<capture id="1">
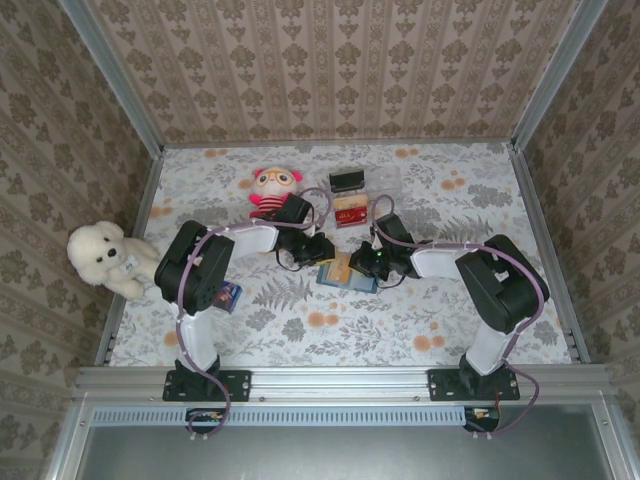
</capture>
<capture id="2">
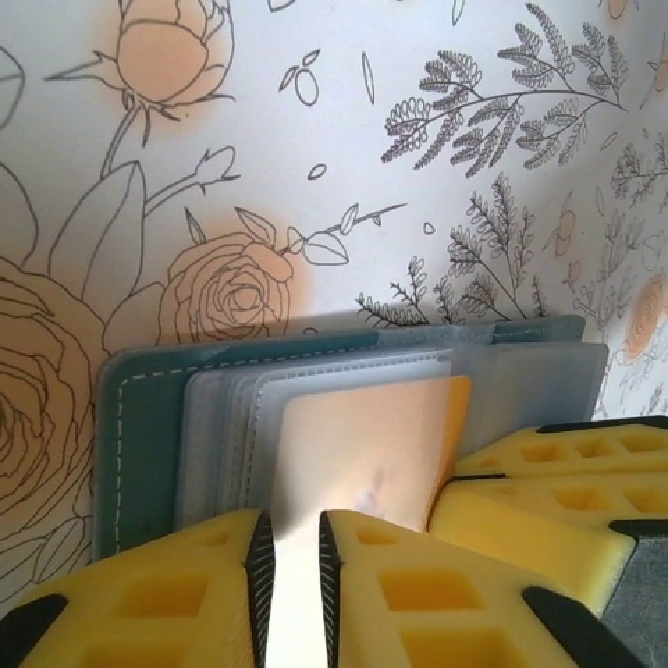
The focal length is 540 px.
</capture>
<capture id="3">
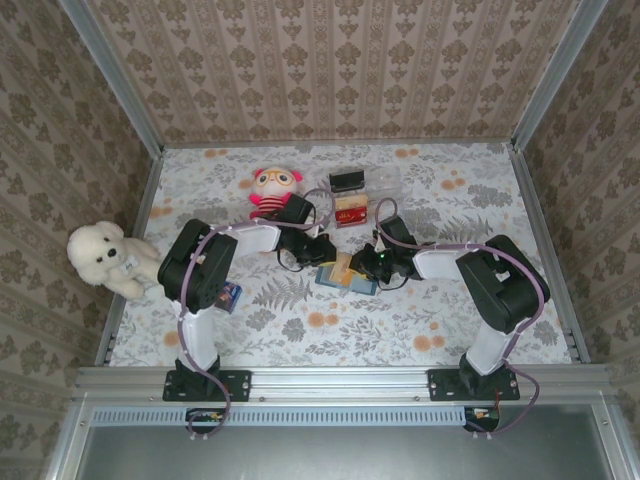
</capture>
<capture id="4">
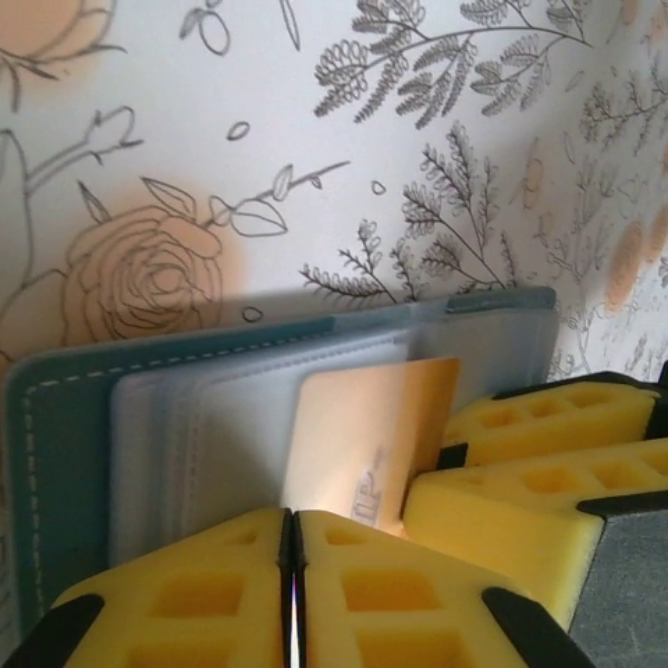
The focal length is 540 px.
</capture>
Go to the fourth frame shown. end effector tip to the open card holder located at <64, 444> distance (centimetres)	4.2
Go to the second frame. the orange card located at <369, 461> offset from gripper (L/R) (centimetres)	1.6 to the right
